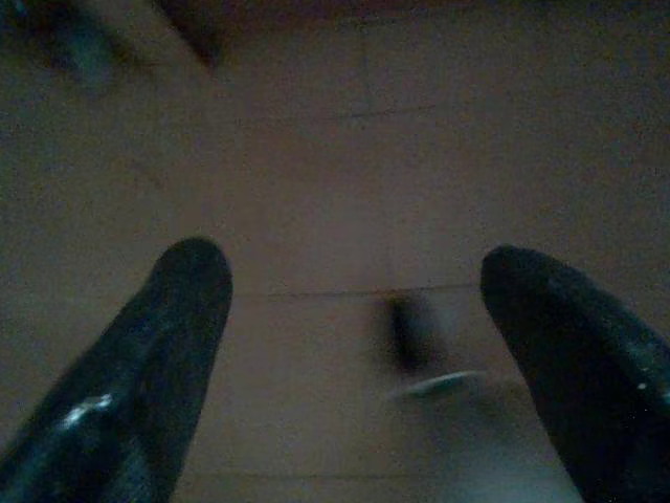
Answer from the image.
Query: Looking at this photo, what's the depth of the spot at (562, 405)?
Result: I'd say 7.4 cm.
Query: So how far away from us is the spot at (592, 482) in this picture?
Result: 6.8 cm.
Query: What's the camera's distance to the spot at (539, 292)?
Result: That's 7.9 cm.
Query: Tell me which of the spot at (391, 191) and the spot at (95, 353) sits nearer to the lens.
Result: Should be the spot at (95, 353).
Query: Work out how far the spot at (592, 482) is from the spot at (391, 191).
Result: I'd say 66.5 cm.
